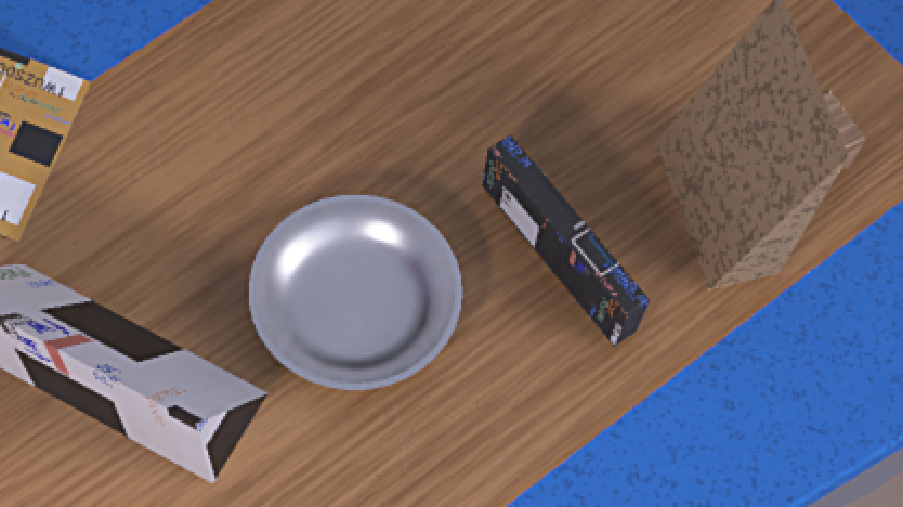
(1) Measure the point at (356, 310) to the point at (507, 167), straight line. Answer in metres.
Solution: 0.09 m.
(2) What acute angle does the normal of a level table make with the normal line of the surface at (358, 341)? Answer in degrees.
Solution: 0 degrees.
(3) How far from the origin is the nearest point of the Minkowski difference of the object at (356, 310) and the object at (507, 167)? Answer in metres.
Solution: 0.04 m.
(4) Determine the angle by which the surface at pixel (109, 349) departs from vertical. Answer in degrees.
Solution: 31 degrees.
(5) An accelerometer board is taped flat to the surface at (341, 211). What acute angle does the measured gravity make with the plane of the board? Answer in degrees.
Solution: 38 degrees.
